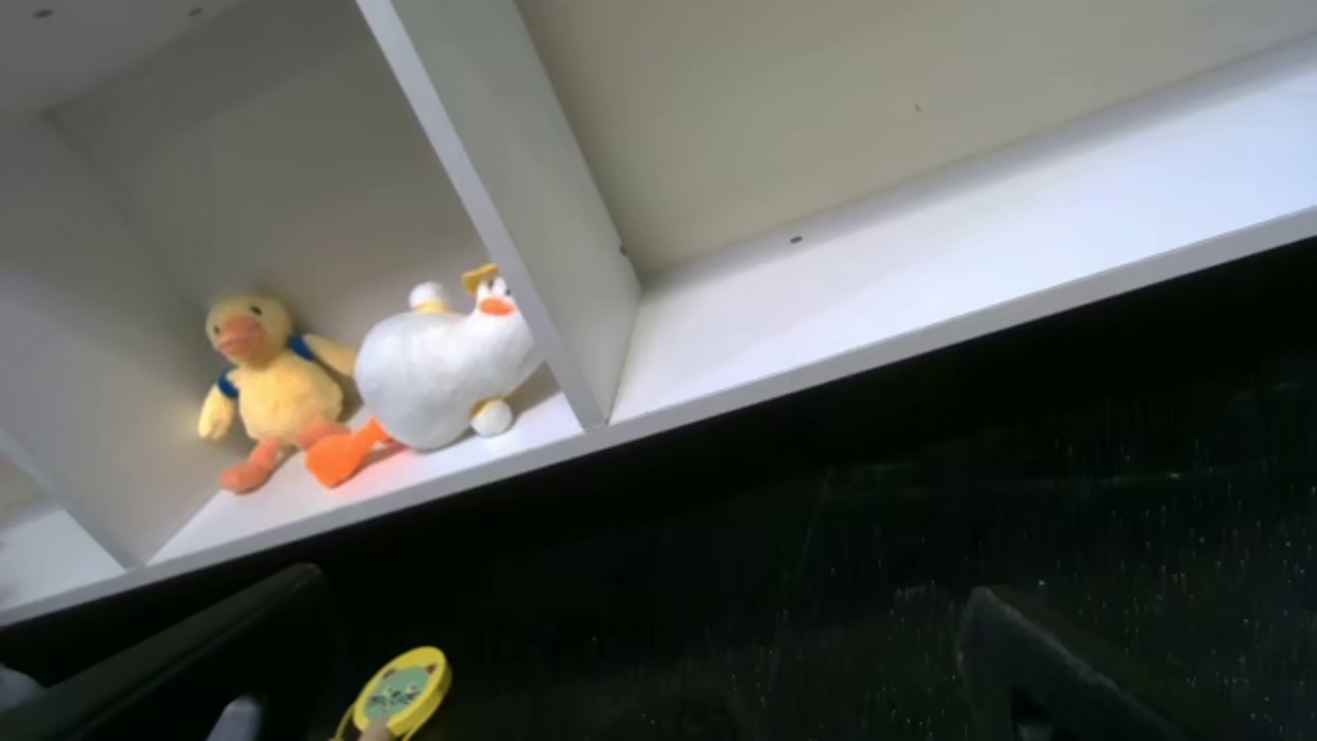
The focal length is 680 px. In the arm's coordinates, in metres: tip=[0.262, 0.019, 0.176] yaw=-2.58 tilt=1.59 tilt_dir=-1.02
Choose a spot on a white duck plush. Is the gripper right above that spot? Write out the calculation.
White duck plush: pixel (445, 361)
Where the gripper would land: below the image
Offset right in the image: about -0.137 m
Offset up in the image: about 0.240 m
Image right, in the arm's axes = (cos(yaw), sin(yaw)) = (cos(-2.58), sin(-2.58)) = (-0.846, -0.533)
Image up, in the arm's axes = (-sin(yaw), cos(yaw)) = (0.533, -0.846)
Move = offset right * image right + offset up * image up = -0.137 * (-0.846, -0.533) + 0.240 * (0.533, -0.846) = (0.244, -0.130) m
Target = tip + move = (0.262, 0.019) + (0.244, -0.130) = (0.506, -0.111) m
Length of the move = sqrt(0.244^2 + (-0.130)^2) = 0.276 m
Lined up (within 0.02 m)? 0.276 >= 0.02, so no
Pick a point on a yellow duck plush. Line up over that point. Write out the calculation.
Yellow duck plush: pixel (276, 383)
Where the gripper would land: below the image
Offset right in the image: about -0.298 m
Offset up in the image: about 0.325 m
Image right, in the arm's axes = (cos(yaw), sin(yaw)) = (cos(-2.58), sin(-2.58)) = (-0.846, -0.533)
Image up, in the arm's axes = (-sin(yaw), cos(yaw)) = (0.533, -0.846)
Move = offset right * image right + offset up * image up = -0.298 * (-0.846, -0.533) + 0.325 * (0.533, -0.846) = (0.425, -0.116) m
Target = tip + move = (0.262, 0.019) + (0.425, -0.116) = (0.687, -0.097) m
Length of the move = sqrt(0.425^2 + (-0.116)^2) = 0.441 m
Already lined up (within 0.02 m)? 0.441 >= 0.02, so no
